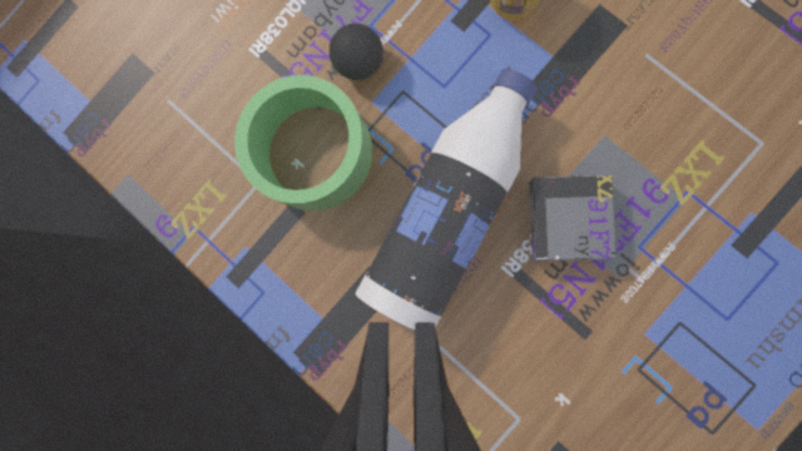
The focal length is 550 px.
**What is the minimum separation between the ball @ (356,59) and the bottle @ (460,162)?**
about 7.4 centimetres

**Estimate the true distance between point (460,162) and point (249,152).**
about 15.6 centimetres

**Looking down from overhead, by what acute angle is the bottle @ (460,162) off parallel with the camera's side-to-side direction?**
about 62 degrees

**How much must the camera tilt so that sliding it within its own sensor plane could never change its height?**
about 8 degrees

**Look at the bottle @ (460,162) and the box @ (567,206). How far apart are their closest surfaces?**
about 1.2 centimetres

